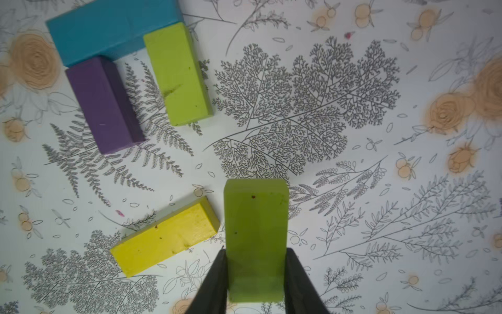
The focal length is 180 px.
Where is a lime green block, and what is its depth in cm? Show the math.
Position in the image: (179, 76)
Opposite edges: (157, 81), (199, 68)
Size in pixels = sqrt((199 - 157)**2 + (81 - 68)**2) = 44 px
Real size ~ 3.2 cm
Distance = focal length * real size / size in pixels = 180 * 3.2 / 44 = 13.1 cm
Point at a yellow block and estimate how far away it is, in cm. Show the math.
Position in the image: (165, 236)
Opposite edges: (117, 262), (214, 213)
Size in pixels = sqrt((214 - 117)**2 + (262 - 213)**2) = 109 px
Real size ~ 9.1 cm
Distance = focal length * real size / size in pixels = 180 * 9.1 / 109 = 15.0 cm
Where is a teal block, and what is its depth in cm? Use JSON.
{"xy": [108, 29], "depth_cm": 12.2}
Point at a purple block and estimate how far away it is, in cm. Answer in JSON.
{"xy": [105, 108], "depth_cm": 13.0}
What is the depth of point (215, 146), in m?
0.147
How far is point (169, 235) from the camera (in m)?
0.145
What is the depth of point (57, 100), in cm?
14.4
